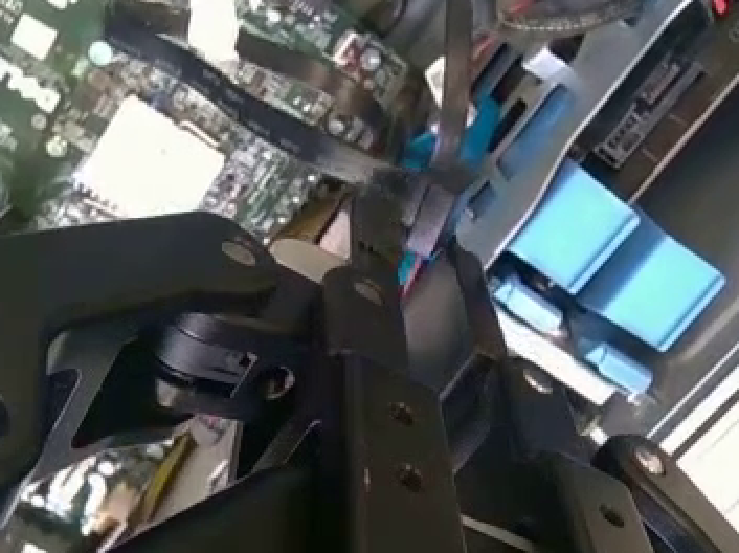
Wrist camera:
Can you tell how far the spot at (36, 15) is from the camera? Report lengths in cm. Around 30.5 cm.
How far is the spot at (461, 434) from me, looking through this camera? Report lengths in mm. Around 120 mm.
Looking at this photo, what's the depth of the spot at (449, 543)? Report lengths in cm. Around 7.5 cm.
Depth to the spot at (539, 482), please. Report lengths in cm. Around 9.6 cm.
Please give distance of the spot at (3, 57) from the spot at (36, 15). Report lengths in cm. Around 2.1 cm.
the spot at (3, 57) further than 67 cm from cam No.
